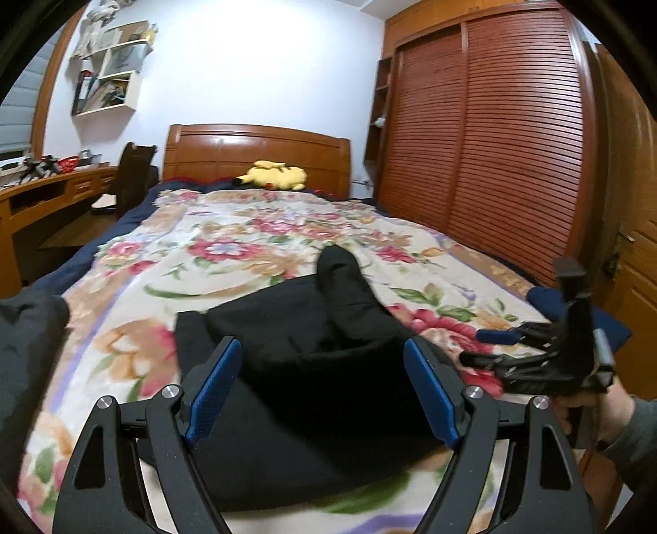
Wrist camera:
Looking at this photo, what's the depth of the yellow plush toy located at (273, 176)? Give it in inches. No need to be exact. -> 60 inches
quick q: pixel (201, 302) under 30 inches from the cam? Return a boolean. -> true
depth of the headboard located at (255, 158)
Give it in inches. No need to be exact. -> 63 inches
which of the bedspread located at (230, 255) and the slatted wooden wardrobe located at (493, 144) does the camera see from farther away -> the slatted wooden wardrobe
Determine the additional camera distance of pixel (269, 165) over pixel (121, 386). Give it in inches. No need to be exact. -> 52 inches
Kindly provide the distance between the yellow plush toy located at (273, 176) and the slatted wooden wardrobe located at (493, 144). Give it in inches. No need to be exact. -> 50 inches
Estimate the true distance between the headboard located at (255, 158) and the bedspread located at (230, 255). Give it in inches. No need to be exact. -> 50 inches
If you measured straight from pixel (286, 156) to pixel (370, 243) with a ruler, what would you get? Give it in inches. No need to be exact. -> 46 inches
